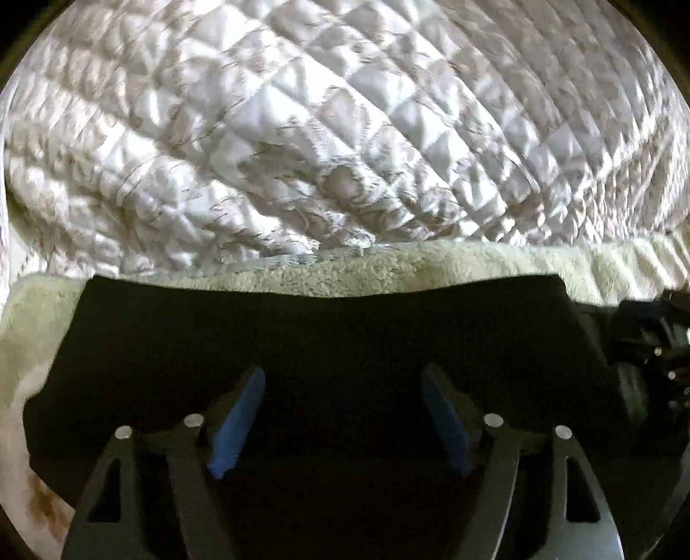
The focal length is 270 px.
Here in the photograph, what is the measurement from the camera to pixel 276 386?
0.333 feet

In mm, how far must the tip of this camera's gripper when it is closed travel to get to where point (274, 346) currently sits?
37

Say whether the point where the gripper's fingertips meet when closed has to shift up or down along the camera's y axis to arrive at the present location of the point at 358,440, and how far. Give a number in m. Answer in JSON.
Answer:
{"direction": "down", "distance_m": 0.018}

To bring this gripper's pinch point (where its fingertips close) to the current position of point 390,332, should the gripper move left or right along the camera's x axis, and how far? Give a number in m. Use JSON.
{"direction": "right", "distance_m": 0.021}

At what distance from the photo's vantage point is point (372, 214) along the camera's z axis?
17.1 centimetres

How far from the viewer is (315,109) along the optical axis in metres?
0.123

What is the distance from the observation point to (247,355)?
0.358ft

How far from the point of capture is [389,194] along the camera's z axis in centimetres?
16.3

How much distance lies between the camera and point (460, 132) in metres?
0.143

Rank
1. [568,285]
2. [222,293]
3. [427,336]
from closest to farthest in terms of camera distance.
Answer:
[427,336] → [222,293] → [568,285]

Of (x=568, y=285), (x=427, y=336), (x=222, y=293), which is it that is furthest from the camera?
(x=568, y=285)

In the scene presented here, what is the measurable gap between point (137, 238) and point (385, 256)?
17.5cm

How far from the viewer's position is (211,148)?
0.123 metres

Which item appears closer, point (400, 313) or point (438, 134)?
point (400, 313)

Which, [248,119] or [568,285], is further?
[568,285]

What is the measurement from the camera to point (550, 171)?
6.14 inches

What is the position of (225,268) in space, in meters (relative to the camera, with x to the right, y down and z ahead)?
(-0.072, -0.017, 0.155)

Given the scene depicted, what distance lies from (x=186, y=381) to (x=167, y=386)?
0.037 ft

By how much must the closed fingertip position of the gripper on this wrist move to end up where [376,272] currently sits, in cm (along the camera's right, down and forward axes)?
(2.0, -4.8, 1.7)

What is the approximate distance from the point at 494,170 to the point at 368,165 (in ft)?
0.334

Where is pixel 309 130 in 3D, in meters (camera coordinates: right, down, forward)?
(-0.018, -0.095, 0.129)

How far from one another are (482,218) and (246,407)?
0.208 meters

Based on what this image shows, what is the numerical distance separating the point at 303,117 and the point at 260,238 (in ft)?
0.271

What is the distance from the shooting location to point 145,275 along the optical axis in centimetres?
15.9

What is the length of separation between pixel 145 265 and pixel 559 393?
10.40 inches

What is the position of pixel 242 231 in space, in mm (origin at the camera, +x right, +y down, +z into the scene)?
(-64, -42, 162)
